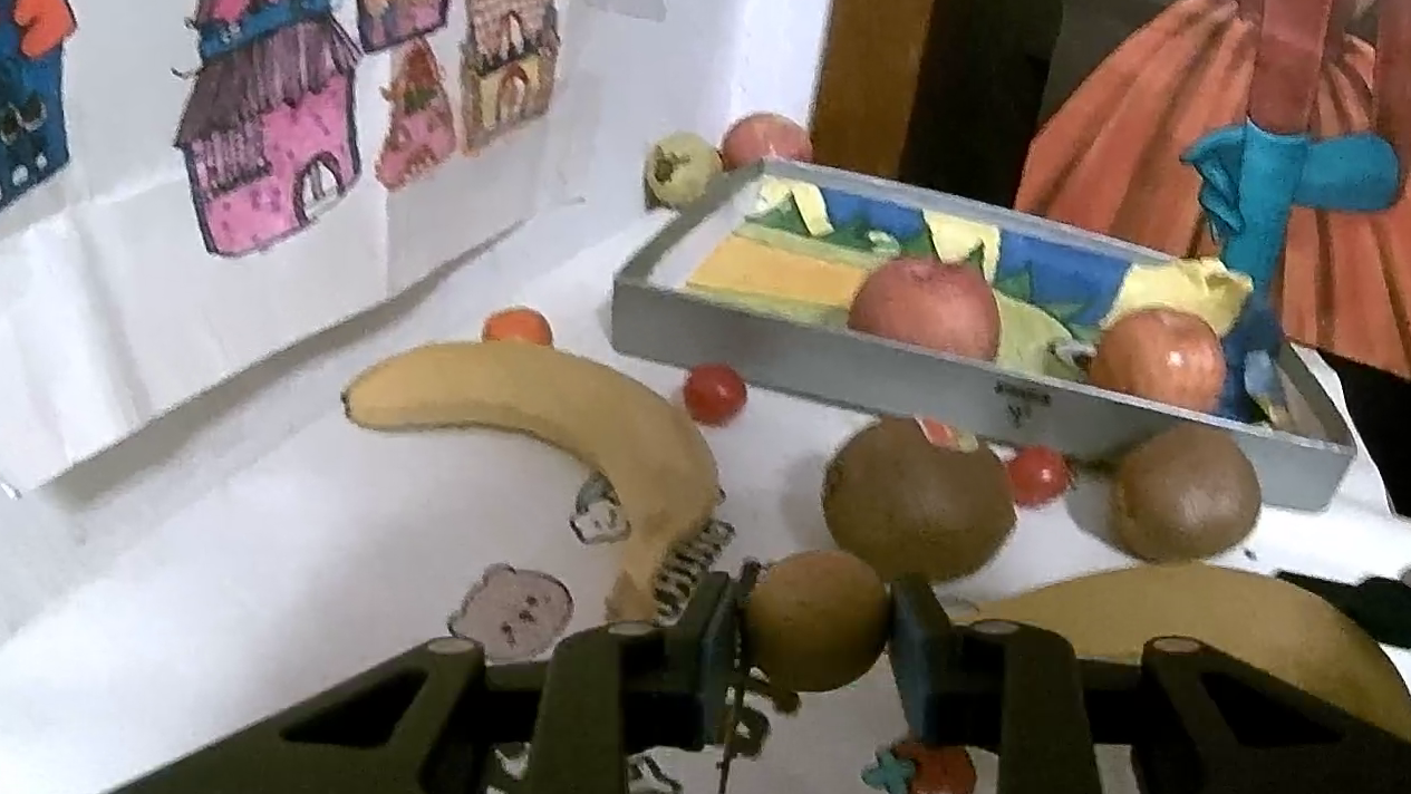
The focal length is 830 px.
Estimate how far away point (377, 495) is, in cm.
25.9
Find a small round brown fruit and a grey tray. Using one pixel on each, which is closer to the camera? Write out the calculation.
Small round brown fruit: at (819, 620), depth ≈ 13.6 cm
Grey tray: at (804, 351), depth ≈ 35.3 cm
Compare the depths: 13.6 < 35.3
Closer to the camera: small round brown fruit
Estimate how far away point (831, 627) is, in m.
0.136
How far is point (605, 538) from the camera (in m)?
0.269
